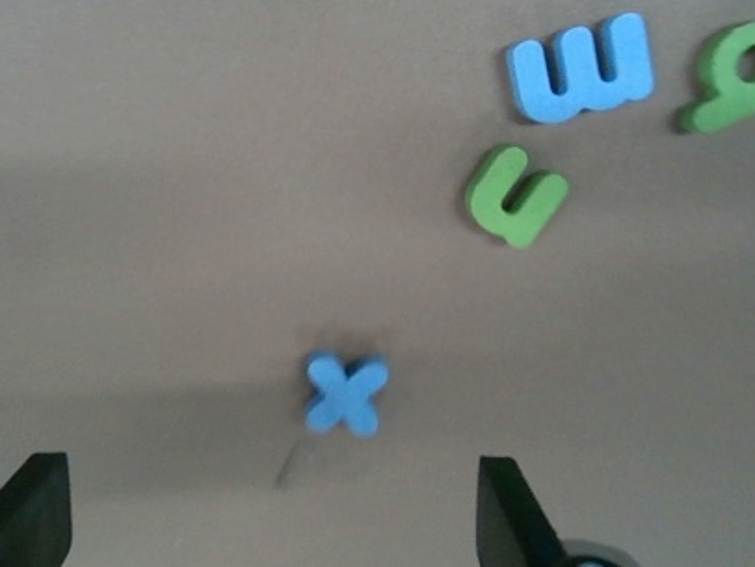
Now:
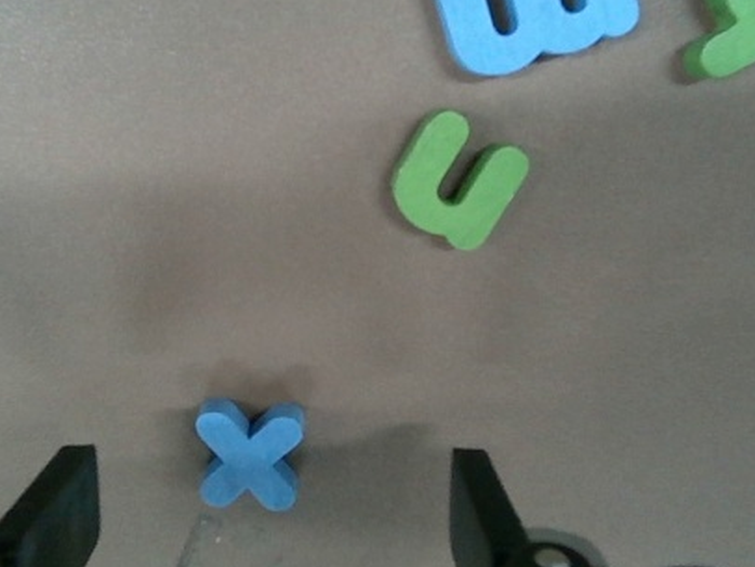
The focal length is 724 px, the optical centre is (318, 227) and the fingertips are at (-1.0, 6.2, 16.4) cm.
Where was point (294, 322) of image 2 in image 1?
[385, 294]
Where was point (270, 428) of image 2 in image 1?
[362, 374]
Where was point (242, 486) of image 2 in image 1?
[338, 417]
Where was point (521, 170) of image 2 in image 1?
[562, 190]
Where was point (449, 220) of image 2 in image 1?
[507, 224]
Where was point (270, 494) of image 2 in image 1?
[359, 424]
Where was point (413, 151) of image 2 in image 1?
[486, 174]
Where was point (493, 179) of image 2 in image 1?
[541, 196]
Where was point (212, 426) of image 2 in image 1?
[318, 371]
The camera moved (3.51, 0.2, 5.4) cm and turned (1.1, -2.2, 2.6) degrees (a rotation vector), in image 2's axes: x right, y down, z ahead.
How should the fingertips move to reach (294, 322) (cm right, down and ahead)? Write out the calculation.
Same point in image 1: (385, 294)
Lens distortion: small
With the camera's turn undone = (385, 294) rotated by (-1.1, 2.2, -2.6) degrees = (417, 305)
Disparity in x = 417 - 294 = 123 px
Pixels from centre = 417 - 318 = 99 px
Depth = (focal length * move right - pixels from centre * move ahead) / disparity = (724 * 3.51 - 99 * 5.4) / 123 = (2541.24 - 534.6) / 123 = 2006.64 / 123 = 16.3 cm
Right of the camera = (x - centre x) * depth / focal length = (294 - 318) * 16.3 / 724 = -0.5 cm
Down from the camera = (y - centre y) * depth / focal length = (322 - 227) * 16.3 / 724 = 2.1 cm
From the fingertips = (right, down, depth) - fingertips = (-0.5, 2.1, 16.3) - (-1.0, 6.2, 16.4) = (0.5, -4.1, -0.1) cm
Would closing now pinch that exact spot? no
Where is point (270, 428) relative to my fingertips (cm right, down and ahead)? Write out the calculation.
Same point in image 1: (362, 374)
Lens distortion: small
With the camera's turn undone = (362, 374) rotated by (-1.1, 2.2, -2.6) degrees = (397, 386)
Disparity in x = 397 - 270 = 127 px
Pixels from centre = 397 - 318 = 79 px
Depth = (focal length * move right - pixels from centre * move ahead) / disparity = (724 * 3.51 - 79 * 5.4) / 127 = (2541.24 - 426.6) / 127 = 2114.64 / 127 = 16.7 cm
Right of the camera = (x - centre x) * depth / focal length = (270 - 318) * 16.7 / 724 = -1.1 cm
Down from the camera = (y - centre y) * depth / focal length = (428 - 227) * 16.7 / 724 = 4.6 cm
From the fingertips = (right, down, depth) - fingertips = (-1.1, 4.6, 16.7) - (-1.0, 6.2, 16.4) = (-0.1, -1.6, 0.3) cm
Would closing now pinch that exact spot? maybe
